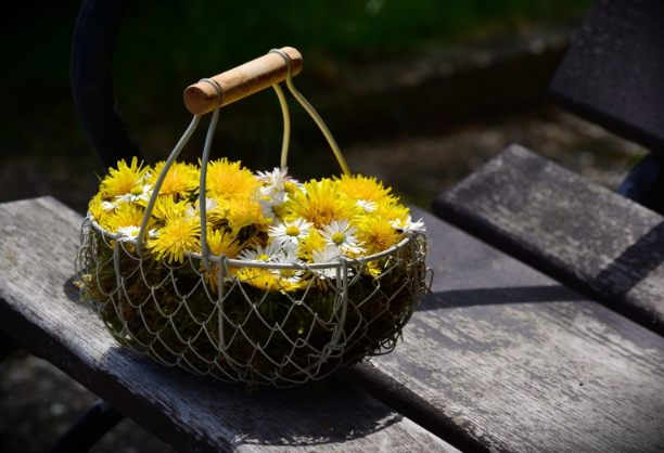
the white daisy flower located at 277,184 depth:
31.6 inches
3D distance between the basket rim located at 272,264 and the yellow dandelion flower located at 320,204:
2.4 inches
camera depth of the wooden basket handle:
29.7 inches
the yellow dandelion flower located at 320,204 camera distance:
30.8 inches
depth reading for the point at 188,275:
30.1 inches
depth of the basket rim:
28.9 inches
